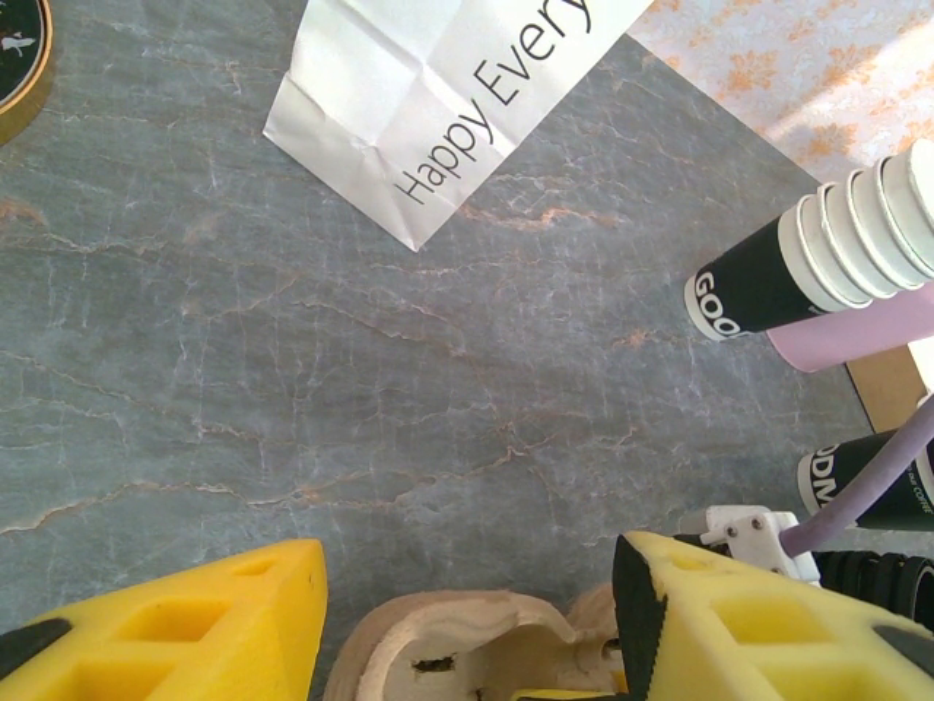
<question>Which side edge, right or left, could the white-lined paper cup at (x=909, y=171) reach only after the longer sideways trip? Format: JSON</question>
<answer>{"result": "left"}</answer>
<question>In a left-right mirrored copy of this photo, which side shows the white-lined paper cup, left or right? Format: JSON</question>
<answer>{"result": "left"}</answer>
